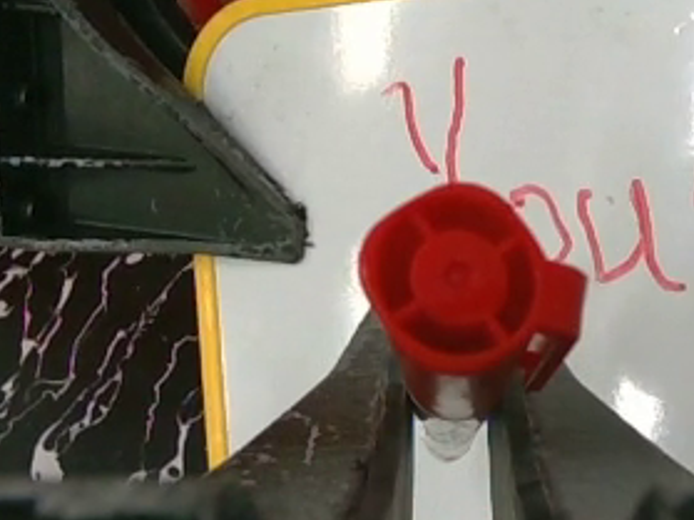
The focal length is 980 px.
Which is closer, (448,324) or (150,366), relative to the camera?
(448,324)

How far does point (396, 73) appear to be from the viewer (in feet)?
0.807

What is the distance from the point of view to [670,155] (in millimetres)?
218

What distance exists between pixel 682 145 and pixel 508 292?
0.165 m

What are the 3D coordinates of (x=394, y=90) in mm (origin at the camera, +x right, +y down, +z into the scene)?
(12, -43, 247)

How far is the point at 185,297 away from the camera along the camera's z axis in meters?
0.466

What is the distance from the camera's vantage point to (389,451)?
0.091m

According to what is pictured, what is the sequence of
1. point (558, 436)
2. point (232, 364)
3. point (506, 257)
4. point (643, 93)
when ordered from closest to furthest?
point (506, 257), point (558, 436), point (643, 93), point (232, 364)

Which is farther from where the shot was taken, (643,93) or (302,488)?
(643,93)

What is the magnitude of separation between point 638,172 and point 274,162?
0.097 meters

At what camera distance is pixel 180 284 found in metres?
0.471

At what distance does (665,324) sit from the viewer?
222 mm

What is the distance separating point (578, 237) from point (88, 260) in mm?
328

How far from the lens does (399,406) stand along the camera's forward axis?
0.336ft

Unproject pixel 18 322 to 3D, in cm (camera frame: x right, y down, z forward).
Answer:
(-15.7, 2.9, 49.7)

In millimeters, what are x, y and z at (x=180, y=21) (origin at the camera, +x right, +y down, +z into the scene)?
(-48, -69, 286)

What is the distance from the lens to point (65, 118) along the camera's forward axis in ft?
0.862

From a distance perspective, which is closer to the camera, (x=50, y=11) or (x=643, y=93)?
(x=643, y=93)

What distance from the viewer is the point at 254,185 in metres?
0.257

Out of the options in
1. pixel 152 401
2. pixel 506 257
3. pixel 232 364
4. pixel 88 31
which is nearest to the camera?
pixel 506 257

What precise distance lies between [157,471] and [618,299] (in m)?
0.253

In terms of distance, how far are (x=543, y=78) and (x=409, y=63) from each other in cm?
3.5

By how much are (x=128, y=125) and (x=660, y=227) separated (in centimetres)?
13.7
